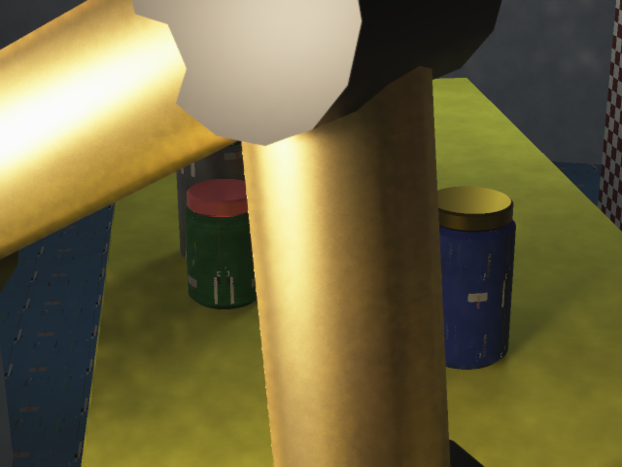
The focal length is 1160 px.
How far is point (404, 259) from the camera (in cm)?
45.9
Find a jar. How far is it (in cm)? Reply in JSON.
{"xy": [475, 274], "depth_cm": 90.7}
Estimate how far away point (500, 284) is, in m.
0.918
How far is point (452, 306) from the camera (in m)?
0.920
